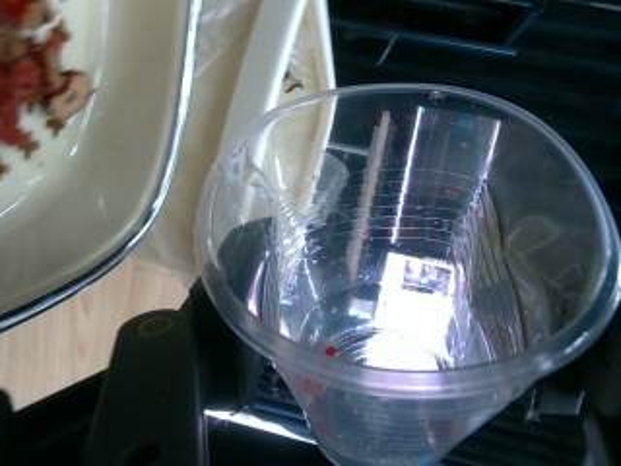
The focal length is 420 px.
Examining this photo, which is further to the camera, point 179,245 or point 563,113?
point 563,113

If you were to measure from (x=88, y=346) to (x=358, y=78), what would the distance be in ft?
6.306

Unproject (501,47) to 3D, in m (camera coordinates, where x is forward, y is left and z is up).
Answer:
(1.458, -0.681, 0.660)

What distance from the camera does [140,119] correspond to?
5.41 inches

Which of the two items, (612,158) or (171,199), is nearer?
(171,199)

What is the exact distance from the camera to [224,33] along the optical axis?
0.175m

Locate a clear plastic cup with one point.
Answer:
[408, 282]

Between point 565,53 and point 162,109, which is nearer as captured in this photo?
point 162,109

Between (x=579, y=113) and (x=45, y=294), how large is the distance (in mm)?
2192

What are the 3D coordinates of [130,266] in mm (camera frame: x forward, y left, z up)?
(370, 153, -29)

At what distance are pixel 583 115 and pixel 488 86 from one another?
437 mm

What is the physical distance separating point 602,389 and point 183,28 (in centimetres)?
14.4

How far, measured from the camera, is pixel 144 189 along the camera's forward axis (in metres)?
0.137

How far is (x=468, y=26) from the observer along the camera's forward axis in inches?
57.03

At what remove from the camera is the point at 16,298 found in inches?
3.96

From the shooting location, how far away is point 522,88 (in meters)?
1.835

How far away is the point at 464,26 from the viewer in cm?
145.1

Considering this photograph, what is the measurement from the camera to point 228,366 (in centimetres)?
7.5
